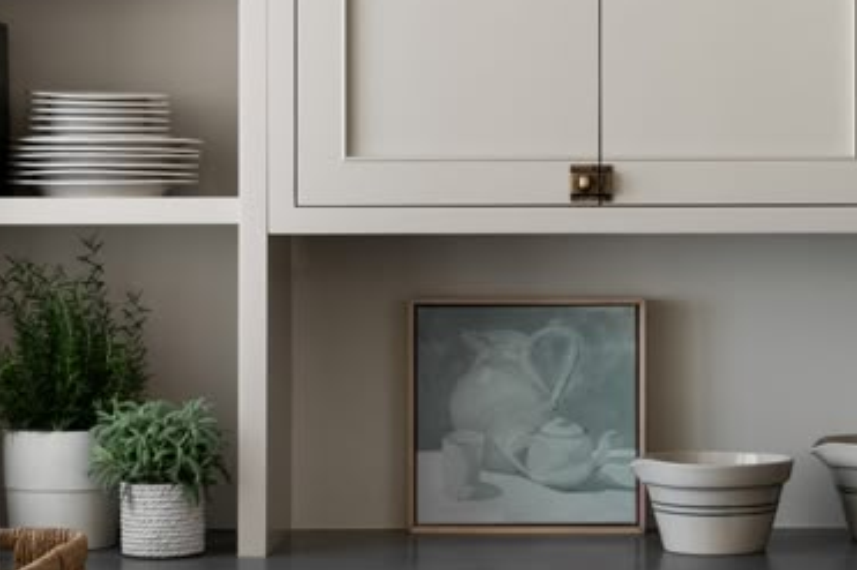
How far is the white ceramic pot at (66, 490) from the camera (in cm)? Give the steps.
Endpoints: (88, 432), (89, 549)
Real span ≈ 15.6 cm
Apparent span = √((89 - 88)² + (549 - 432)²) = 117 px
Focal length ≈ 2360 px
Depth = focal length · real span / apparent span = 2360 · 15.6 / 117 = 314.7 cm
